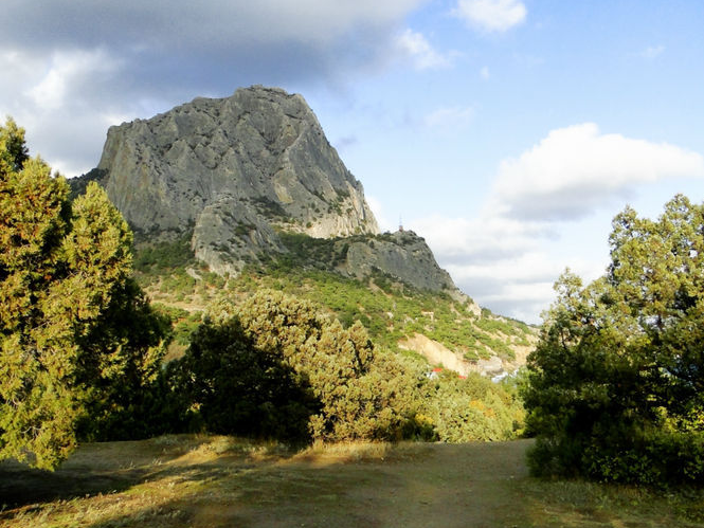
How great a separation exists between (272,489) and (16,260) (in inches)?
412

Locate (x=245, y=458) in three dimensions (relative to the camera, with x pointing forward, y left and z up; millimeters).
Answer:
(22995, 4847, -8751)

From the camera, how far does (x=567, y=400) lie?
16991 millimetres

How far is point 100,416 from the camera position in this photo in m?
15.1

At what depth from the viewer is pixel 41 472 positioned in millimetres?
17823

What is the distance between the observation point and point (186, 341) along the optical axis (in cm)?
5830

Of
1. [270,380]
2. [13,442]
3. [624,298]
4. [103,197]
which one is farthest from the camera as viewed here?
[270,380]

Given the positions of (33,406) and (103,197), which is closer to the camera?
(33,406)

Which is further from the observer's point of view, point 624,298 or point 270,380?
point 270,380

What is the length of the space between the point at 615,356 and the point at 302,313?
1594 centimetres

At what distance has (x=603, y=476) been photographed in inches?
668

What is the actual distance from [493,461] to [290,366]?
35.0 feet

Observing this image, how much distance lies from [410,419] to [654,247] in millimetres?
18581

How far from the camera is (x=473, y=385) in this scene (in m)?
63.2

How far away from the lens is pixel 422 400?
33.6m

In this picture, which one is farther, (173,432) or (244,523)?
(173,432)

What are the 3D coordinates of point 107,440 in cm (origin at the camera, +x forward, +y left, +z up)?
(2904, 1415, -1021)

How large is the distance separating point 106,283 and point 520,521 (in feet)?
39.9

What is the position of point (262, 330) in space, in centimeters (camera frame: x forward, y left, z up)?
(2606, 465, -342)

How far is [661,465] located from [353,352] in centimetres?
1564

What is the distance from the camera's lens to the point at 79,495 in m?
14.6

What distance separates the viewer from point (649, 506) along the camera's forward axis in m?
14.4

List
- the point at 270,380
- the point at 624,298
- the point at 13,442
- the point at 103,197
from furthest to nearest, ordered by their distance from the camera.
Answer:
the point at 270,380 → the point at 624,298 → the point at 103,197 → the point at 13,442
